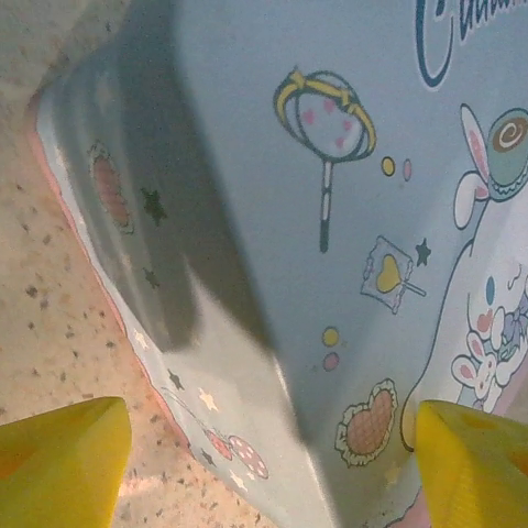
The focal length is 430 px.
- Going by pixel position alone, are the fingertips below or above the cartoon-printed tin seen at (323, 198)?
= below
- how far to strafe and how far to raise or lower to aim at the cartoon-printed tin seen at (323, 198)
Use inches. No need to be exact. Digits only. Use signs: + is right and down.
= (0, -2)
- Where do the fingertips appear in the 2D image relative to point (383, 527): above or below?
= above
